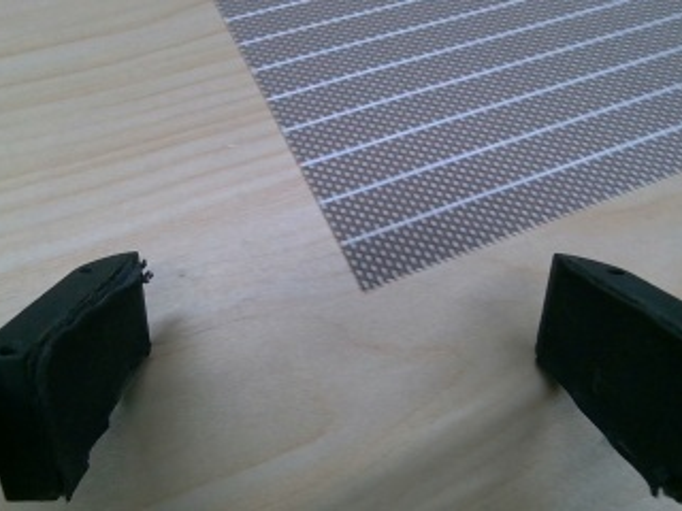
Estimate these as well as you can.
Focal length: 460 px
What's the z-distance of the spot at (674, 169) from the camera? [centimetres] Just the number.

12.9

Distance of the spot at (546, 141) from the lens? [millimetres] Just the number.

130

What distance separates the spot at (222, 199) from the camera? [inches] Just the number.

4.5

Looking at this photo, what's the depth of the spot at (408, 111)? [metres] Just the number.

0.133

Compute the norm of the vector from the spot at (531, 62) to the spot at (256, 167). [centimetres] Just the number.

9.1

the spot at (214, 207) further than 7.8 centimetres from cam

yep

